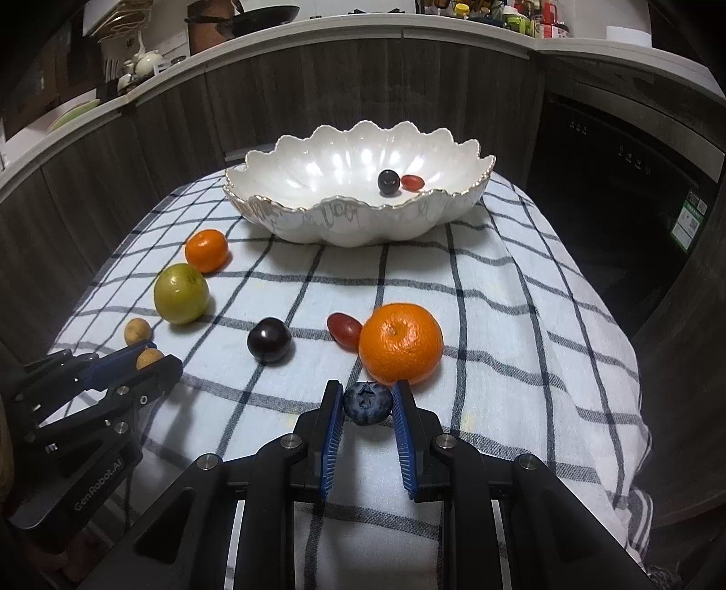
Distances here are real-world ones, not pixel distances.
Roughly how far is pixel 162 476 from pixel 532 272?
0.311 metres

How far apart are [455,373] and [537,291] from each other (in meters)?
0.104

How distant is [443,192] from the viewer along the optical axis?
0.560 feet

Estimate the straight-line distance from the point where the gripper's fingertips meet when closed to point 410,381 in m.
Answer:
0.024

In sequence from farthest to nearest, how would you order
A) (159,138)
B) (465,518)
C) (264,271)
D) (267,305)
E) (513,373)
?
(159,138) → (264,271) → (267,305) → (513,373) → (465,518)

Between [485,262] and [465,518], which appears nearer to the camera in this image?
[465,518]

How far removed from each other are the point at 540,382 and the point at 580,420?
3.6cm

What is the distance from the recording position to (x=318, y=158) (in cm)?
34.7

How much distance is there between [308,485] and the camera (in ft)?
0.200

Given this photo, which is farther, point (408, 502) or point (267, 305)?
point (267, 305)

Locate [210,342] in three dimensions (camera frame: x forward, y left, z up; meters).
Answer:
(0.183, 0.116, -0.021)

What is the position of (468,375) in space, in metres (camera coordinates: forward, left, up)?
(0.156, -0.059, -0.037)

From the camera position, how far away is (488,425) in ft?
0.439

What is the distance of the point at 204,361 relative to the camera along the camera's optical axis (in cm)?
17.1

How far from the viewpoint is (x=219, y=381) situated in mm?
161

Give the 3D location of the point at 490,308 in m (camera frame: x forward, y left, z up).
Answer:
(0.188, -0.088, 0.003)

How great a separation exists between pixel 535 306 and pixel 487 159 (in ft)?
0.537

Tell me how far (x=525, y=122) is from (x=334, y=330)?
0.850 meters

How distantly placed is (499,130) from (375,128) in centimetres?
53.6

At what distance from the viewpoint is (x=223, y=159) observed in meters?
0.746

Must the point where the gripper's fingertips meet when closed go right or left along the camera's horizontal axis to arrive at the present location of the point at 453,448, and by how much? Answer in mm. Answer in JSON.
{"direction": "right", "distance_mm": 24}

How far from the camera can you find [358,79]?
0.561 m

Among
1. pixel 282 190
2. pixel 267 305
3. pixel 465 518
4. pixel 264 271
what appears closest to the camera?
pixel 465 518

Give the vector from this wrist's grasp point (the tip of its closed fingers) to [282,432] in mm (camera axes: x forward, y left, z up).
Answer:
(10, 48, -29)

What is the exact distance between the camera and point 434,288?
20.6 centimetres

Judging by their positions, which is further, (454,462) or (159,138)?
(159,138)

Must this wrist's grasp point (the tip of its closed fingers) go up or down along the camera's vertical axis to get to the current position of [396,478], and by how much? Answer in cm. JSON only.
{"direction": "down", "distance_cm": 4.5}
